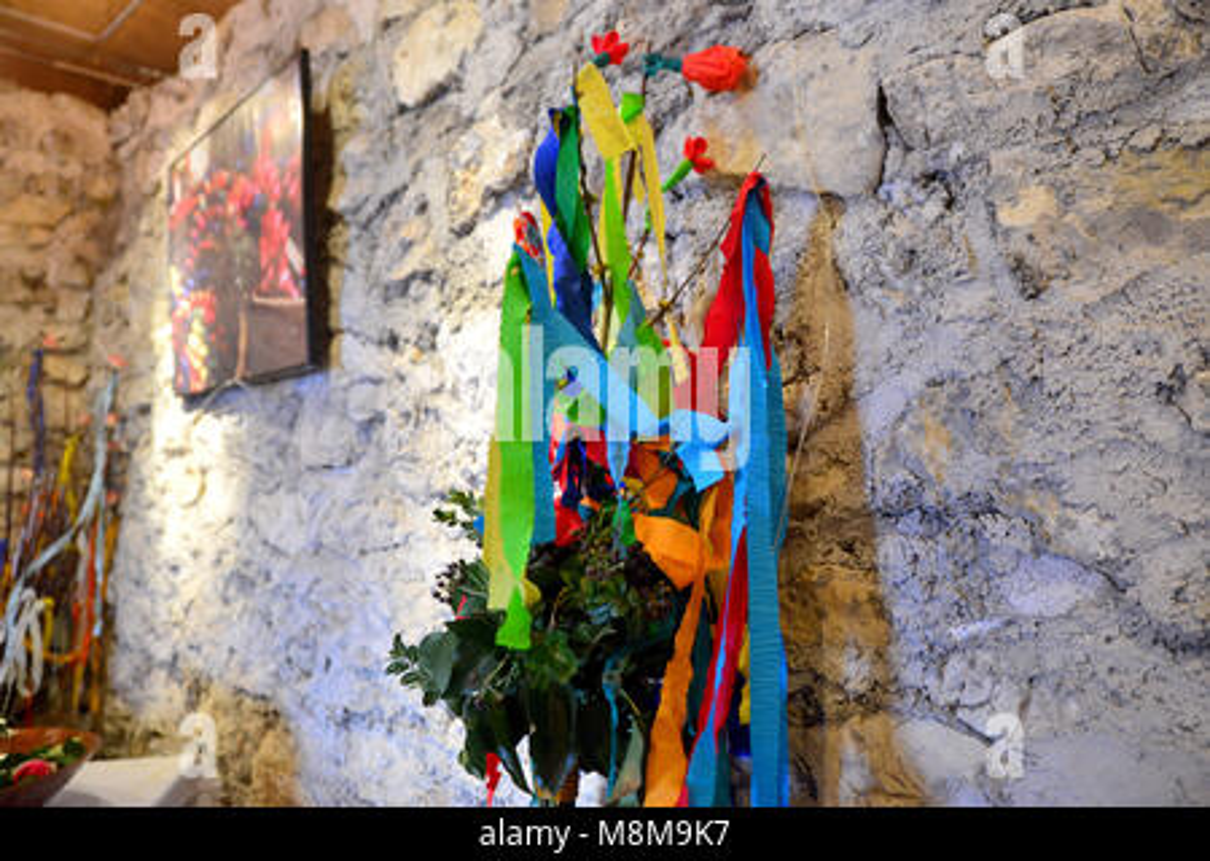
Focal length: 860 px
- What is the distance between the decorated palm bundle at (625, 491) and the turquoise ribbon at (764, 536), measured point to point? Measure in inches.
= 6
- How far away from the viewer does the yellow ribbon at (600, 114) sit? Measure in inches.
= 38
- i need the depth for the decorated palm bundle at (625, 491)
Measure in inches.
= 37
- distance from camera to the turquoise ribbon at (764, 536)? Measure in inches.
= 35
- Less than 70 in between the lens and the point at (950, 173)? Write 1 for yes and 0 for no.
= 1
